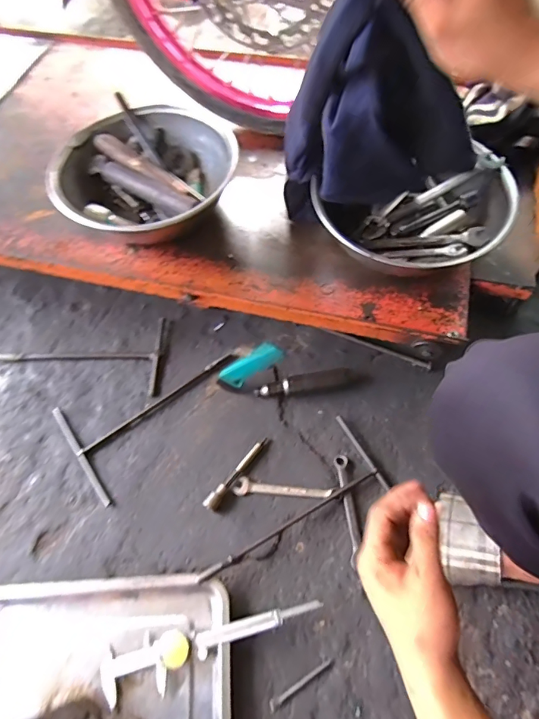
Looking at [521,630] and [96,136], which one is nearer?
[521,630]

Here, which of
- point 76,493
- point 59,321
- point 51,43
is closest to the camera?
point 76,493

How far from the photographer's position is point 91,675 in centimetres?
56.9

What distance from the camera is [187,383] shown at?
75.5 centimetres

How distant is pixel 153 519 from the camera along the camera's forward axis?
65.0cm

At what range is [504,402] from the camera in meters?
0.266

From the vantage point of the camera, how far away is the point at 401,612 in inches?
13.43

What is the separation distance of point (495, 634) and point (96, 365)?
2.340 feet

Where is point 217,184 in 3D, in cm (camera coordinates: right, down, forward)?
(-8.4, -28.2, 72.2)

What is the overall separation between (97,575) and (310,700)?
1.047ft

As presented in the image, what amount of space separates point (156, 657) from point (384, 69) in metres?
0.681

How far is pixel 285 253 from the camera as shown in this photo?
0.674m

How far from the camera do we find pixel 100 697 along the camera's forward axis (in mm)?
549

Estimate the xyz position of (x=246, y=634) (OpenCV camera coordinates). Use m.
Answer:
(-0.029, 0.344, 0.560)

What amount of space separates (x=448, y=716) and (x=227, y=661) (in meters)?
0.335

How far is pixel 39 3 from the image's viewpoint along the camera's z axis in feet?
4.429

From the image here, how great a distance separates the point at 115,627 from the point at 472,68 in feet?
2.336

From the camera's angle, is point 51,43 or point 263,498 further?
point 51,43

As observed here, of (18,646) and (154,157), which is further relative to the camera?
(154,157)

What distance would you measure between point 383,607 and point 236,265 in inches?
18.87

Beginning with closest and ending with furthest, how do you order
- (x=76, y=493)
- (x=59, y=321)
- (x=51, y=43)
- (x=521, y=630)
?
1. (x=521, y=630)
2. (x=76, y=493)
3. (x=59, y=321)
4. (x=51, y=43)

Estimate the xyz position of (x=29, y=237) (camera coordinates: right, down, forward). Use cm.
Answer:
(-37.8, -19.3, 70.4)

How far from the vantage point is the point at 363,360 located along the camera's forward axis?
2.509 ft
